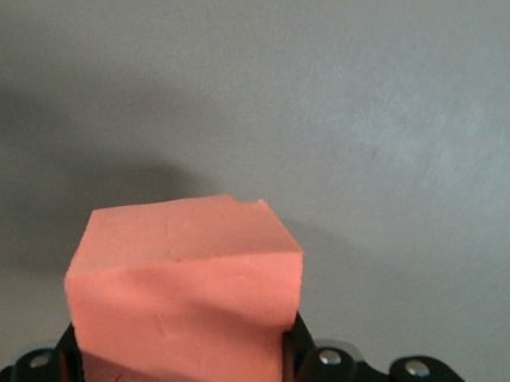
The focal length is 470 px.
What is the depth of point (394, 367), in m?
0.108
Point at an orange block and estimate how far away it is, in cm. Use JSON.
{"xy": [183, 287], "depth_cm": 11.6}
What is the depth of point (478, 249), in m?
0.239
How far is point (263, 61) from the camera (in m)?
0.234
